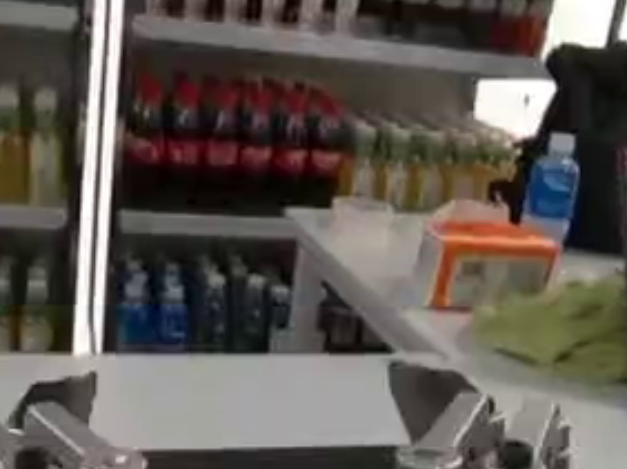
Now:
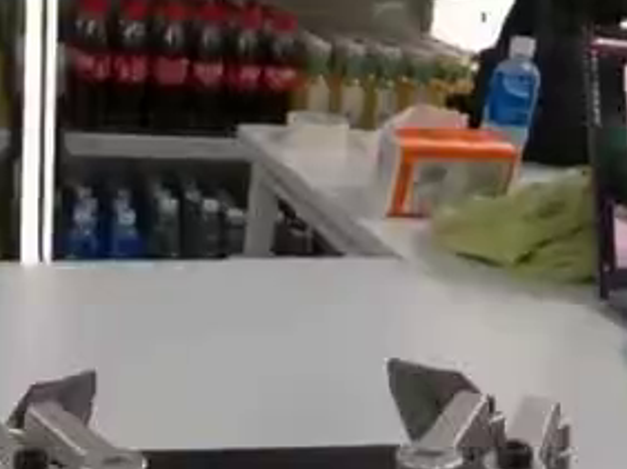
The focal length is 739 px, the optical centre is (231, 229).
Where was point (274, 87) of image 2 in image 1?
[321, 168]
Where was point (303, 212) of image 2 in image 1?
[346, 296]
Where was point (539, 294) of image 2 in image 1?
[576, 396]
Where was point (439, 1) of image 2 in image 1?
[482, 84]
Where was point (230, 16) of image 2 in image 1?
[278, 101]
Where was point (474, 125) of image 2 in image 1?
[515, 219]
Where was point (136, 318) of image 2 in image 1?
[189, 416]
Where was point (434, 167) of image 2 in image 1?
[475, 263]
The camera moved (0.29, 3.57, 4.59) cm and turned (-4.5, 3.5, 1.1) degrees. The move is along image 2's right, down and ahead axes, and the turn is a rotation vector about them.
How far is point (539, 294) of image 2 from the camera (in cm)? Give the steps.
In image 1: (576, 396)
Lens distortion: small
Corrected for the turn = (576, 396) rotated by (4.5, -3.5, -1.1) degrees = (521, 327)
Parallax in y = 327 - 294 = 33 px
Pixels from centre = 327 - 229 = 98 px
Depth = (focal length * move down - pixels from centre * move ahead) / parallax = (739 * 3.57 - 98 * 4.59) / 33 = (2638.23 - 449.82) / 33 = 2188.41 / 33 = 66.3 cm
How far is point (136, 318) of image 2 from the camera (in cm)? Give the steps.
In image 1: (189, 416)
Lens distortion: small
Corrected for the turn = (189, 416) rotated by (4.5, -3.5, -1.1) degrees = (148, 357)
Parallax in y = 357 - 318 = 39 px
Pixels from centre = 357 - 229 = 128 px
Depth = (focal length * move down - pixels from centre * move ahead) / parallax = (739 * 3.57 - 128 * 4.59) / 39 = (2638.23 - 587.52) / 39 = 2050.71 / 39 = 52.6 cm
